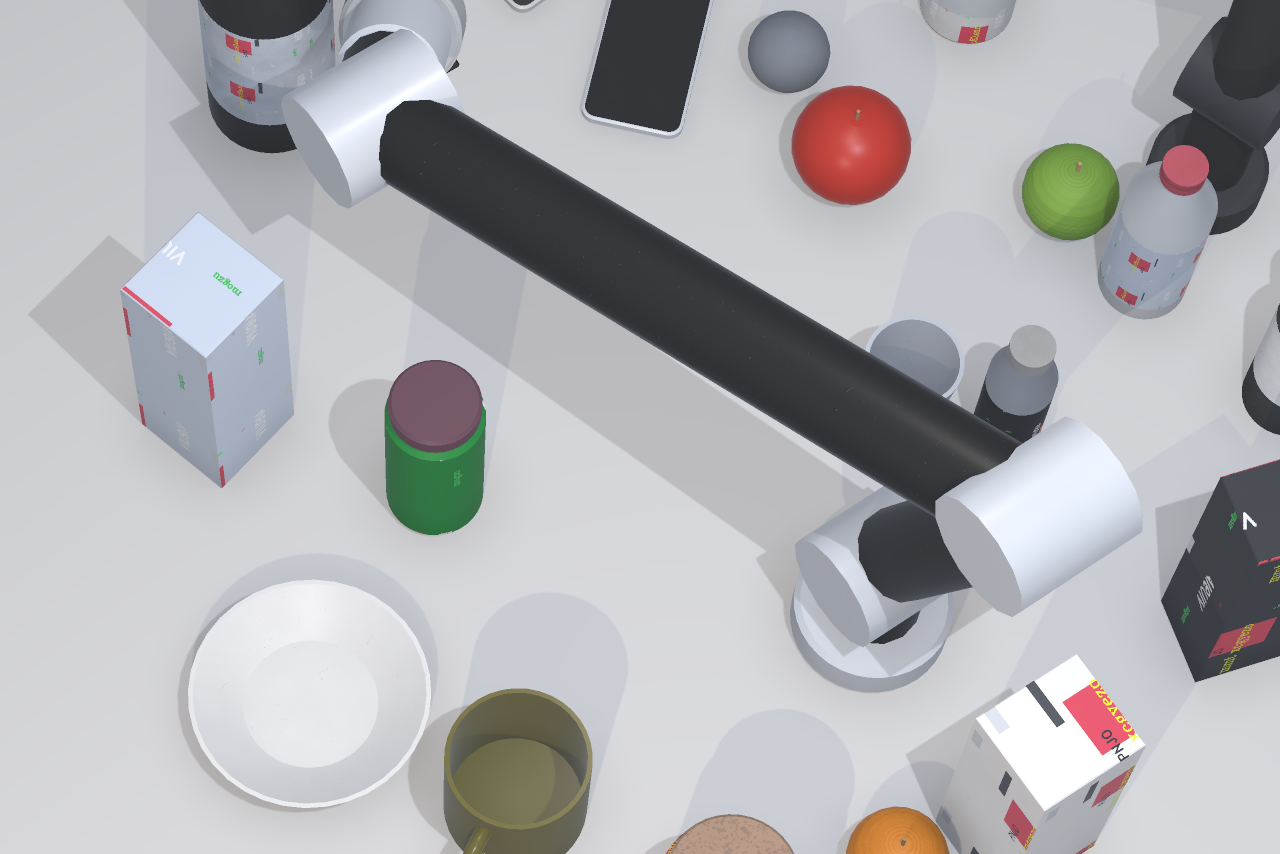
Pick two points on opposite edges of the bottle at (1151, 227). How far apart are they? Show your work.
True size ≈ 5.9 cm
Endpoints: (1118, 214), (1202, 248)
Apparent size = √((1202 − 1118)² + (248 − 214)²) = 91 px
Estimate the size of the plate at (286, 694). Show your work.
True size ≈ 15.3 cm
Endpoints: (188, 694), (430, 694)
Apparent size = 430 − 188 = 242 px
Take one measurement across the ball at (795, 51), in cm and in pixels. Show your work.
True size ≈ 5.5 cm
Endpoints: (748, 51), (829, 51)
Apparent size = 829 − 748 = 81 px
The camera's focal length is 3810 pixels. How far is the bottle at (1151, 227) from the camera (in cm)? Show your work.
Depth = focal length × true size / apparent size = 3810 × 5.9 / 91 = 247.0 cm
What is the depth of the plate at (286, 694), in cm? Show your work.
Depth = focal length × true size / apparent size = 3810 × 15.3 / 242 = 240.9 cm
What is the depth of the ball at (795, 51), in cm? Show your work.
Depth = focal length × true size / apparent size = 3810 × 5.5 / 81 = 258.7 cm
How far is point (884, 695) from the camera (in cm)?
246.0
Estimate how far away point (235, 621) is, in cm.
243.4
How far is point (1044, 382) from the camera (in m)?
2.430
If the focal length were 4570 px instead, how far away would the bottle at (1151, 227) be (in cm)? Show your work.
Depth = focal length × true size / apparent size = 4570 × 5.9 / 91 = 296.3 cm
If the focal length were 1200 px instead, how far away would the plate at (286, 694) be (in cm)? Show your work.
Depth = focal length × true size / apparent size = 1200 × 15.3 / 242 = 75.9 cm
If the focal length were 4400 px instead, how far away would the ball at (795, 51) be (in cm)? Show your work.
Depth = focal length × true size / apparent size = 4400 × 5.5 / 81 = 298.8 cm
